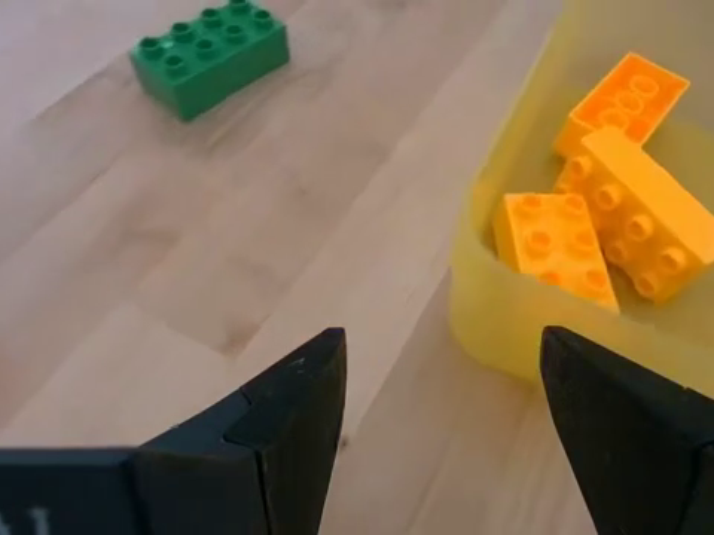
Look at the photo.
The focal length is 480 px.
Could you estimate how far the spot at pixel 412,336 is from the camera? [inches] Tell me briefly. I'd estimate 6.6 in.
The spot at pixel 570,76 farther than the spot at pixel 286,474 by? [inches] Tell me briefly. About 6.9 in.
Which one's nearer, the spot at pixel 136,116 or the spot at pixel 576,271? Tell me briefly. The spot at pixel 576,271 is nearer the lens.
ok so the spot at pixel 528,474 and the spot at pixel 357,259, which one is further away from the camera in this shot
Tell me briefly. The spot at pixel 357,259, I'd say.
